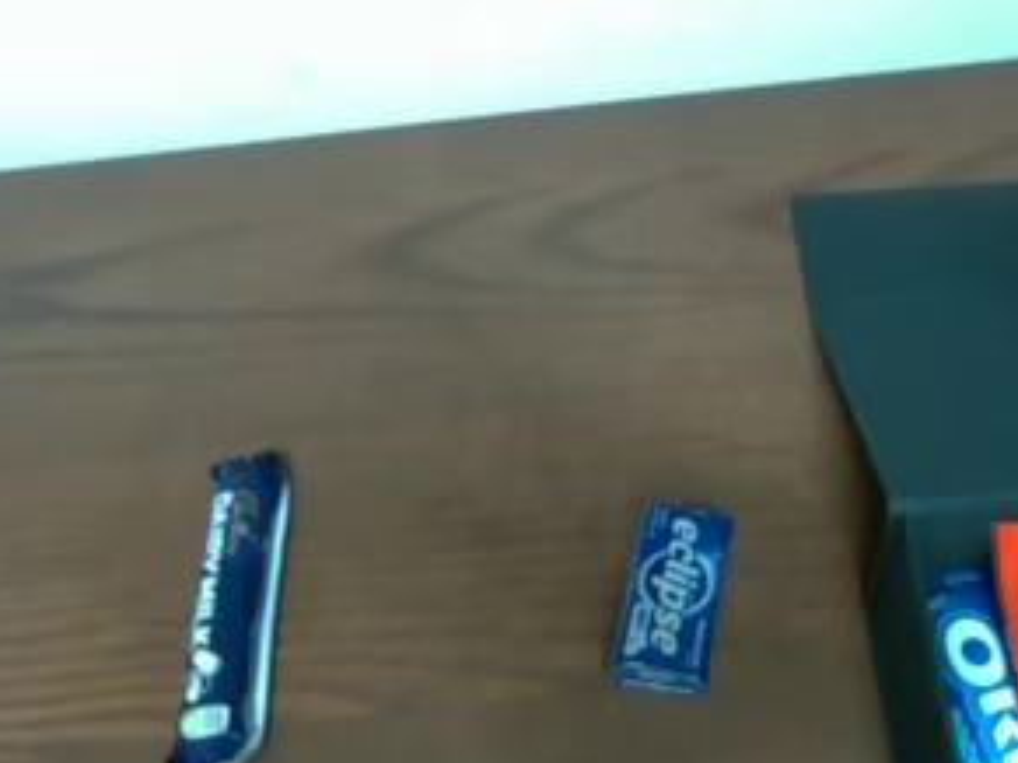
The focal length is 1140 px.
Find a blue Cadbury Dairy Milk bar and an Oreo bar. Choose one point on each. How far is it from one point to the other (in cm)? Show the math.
Blue Cadbury Dairy Milk bar: pixel (253, 488), depth ≈ 49.7 cm
Oreo bar: pixel (673, 593), depth ≈ 46.5 cm
Gap in the image plane ≈ 18.8 cm
Depth gap = 49.7 - 46.5 = 3.2 cm
Straight-line distance = √(gap in the image plane² + depth gap²) = √(18.8² + 3.2²) = 19.1 cm
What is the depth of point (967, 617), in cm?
43.9
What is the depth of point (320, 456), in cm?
53.4
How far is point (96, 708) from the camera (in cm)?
46.9
